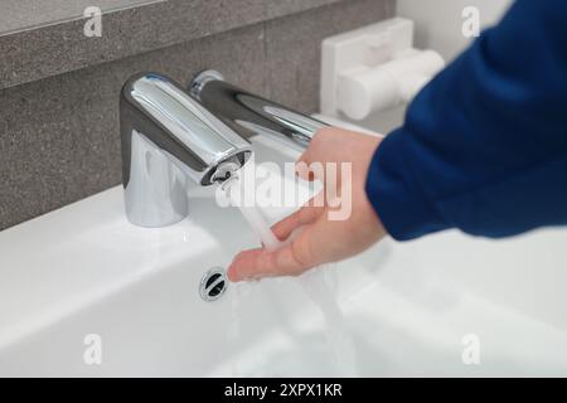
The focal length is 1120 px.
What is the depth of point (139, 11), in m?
0.864
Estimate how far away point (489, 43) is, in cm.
61.1
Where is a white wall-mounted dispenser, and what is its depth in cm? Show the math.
Location: (374, 69)
Edge pixels: (321, 88), (436, 52)
Apparent size = sqrt((436 - 321)**2 + (88 - 52)**2) = 121 px
True size ~ 11.3 cm
Depth = focal length * true size / apparent size = 1120 * 11.3 / 121 = 104.6 cm
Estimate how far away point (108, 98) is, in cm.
89.7
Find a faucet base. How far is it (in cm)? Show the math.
Location: (154, 187)
Edge pixels: (136, 131), (164, 226)
Apparent size = sqrt((164 - 136)**2 + (226 - 131)**2) = 99 px
True size ~ 7.7 cm
Depth = focal length * true size / apparent size = 1120 * 7.7 / 99 = 87.1 cm
